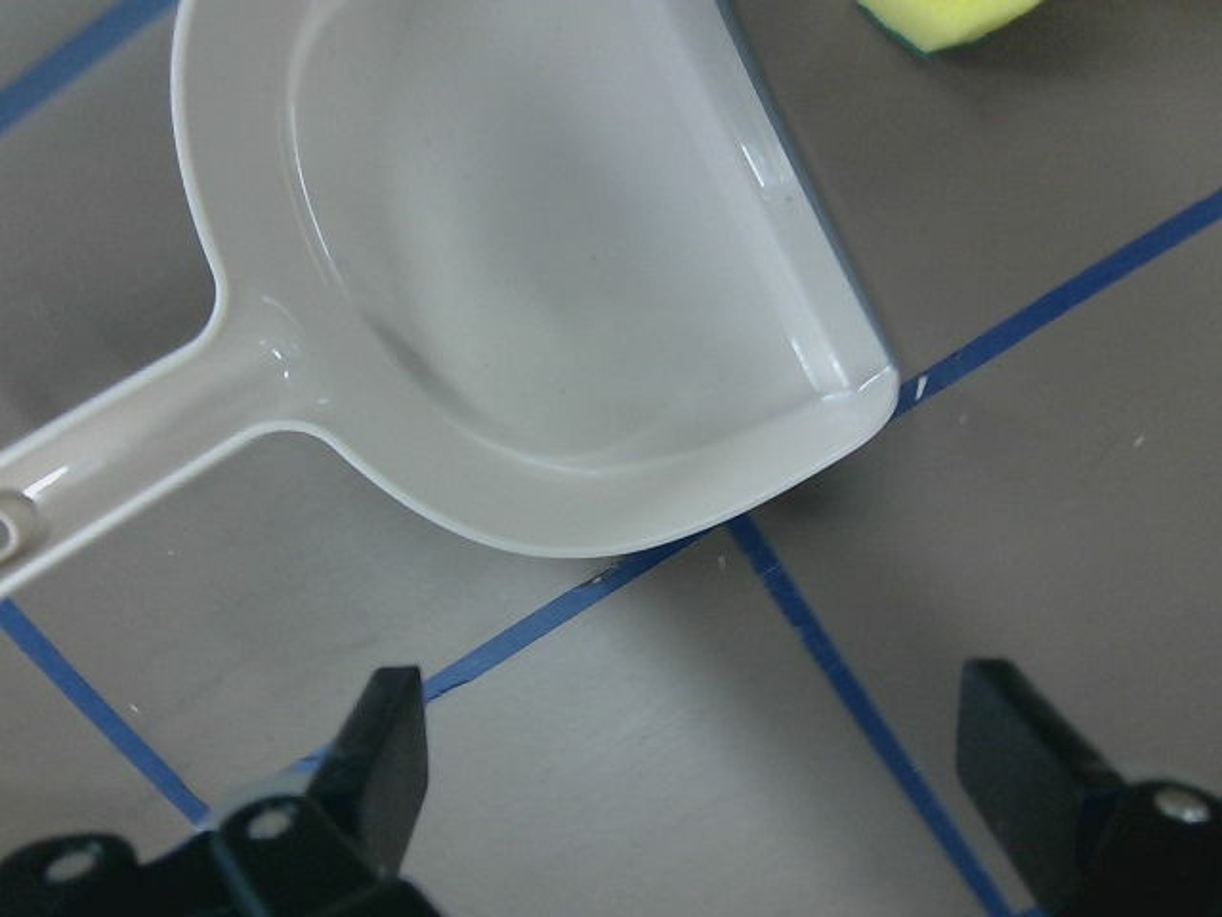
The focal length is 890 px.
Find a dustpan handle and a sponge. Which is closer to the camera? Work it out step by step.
Dustpan handle: pixel (100, 463), depth: about 23.2 cm
Sponge: pixel (919, 29), depth: about 27.8 cm
Compare the depths: 23.2 < 27.8
Closer: dustpan handle
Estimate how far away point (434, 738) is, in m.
0.348
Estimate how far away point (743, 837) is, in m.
0.370
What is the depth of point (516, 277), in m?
0.300
